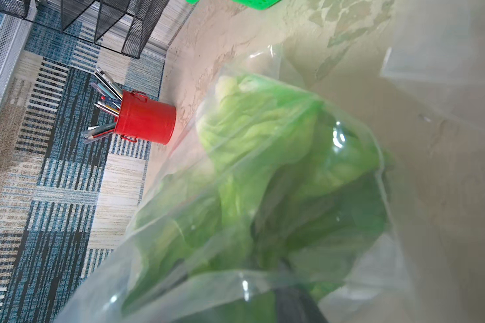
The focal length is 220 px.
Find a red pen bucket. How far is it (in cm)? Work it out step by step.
Position in the image: (146, 120)
Edge pixels: (142, 138), (151, 99)
Apparent size = √((151 − 142)² + (138 − 99)²) = 40 px
Real size ≈ 8.4 cm
Depth = focal length × real size ÷ apparent size = 220 × 8.4 ÷ 40 = 46.2 cm
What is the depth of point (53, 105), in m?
0.611
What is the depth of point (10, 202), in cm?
54.2
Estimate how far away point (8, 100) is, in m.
0.560
